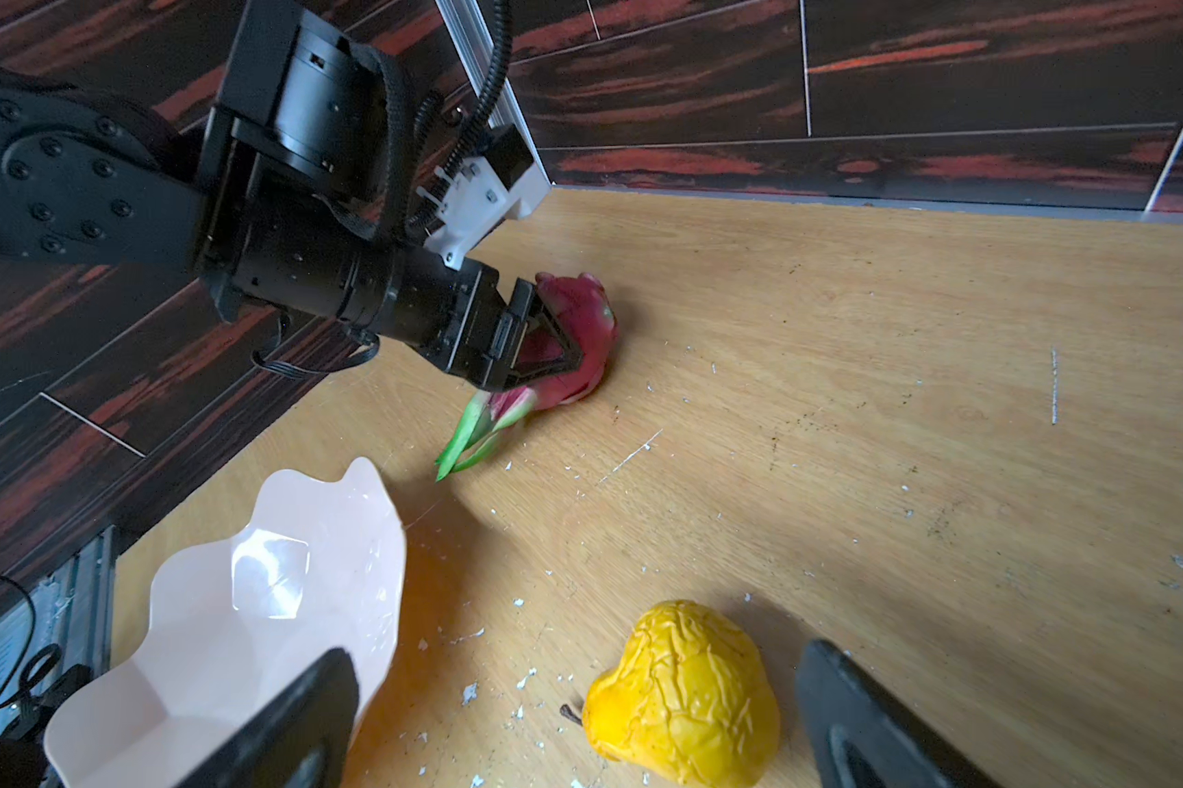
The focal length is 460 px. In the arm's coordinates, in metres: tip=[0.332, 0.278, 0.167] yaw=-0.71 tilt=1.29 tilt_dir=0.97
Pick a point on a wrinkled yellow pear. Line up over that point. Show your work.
Wrinkled yellow pear: pixel (684, 697)
Going straight down, the gripper lands at: (689, 781)
Offset right in the picture ≈ 0.004 m
Offset up in the picture ≈ 0.021 m
Picture right, in the arm's axes = (cos(yaw), sin(yaw)) = (cos(-0.71), sin(-0.71)) = (0.758, -0.652)
Picture up, in the arm's axes = (-sin(yaw), cos(yaw)) = (0.652, 0.758)
Move = offset right × picture right + offset up × picture up = 0.004 × (0.758, -0.652) + 0.021 × (0.652, 0.758) = (0.017, 0.013) m
New position = tip + move = (0.332, 0.278) + (0.017, 0.013) = (0.349, 0.291) m
Distance to move = √(0.017² + 0.013²) = 0.021 m
Lined up before moving (within 0.02 m)? 0.021 ≥ 0.02, so no
